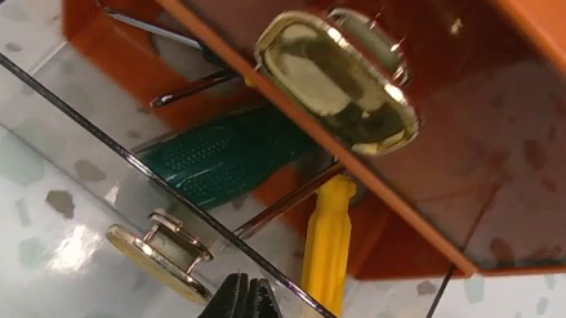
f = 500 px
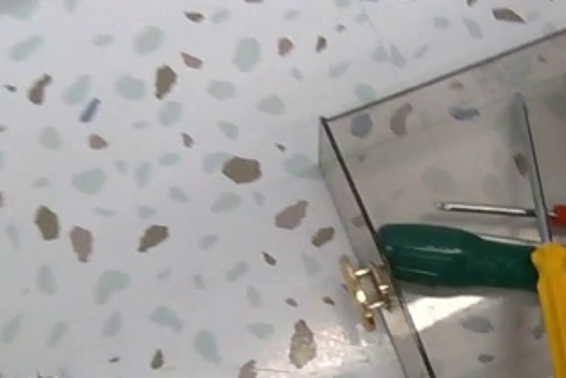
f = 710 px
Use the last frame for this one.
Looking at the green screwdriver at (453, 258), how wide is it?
0.030 meters
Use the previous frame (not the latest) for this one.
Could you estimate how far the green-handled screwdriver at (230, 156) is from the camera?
0.189 meters
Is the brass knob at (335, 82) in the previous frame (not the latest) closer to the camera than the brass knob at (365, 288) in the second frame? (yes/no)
Yes
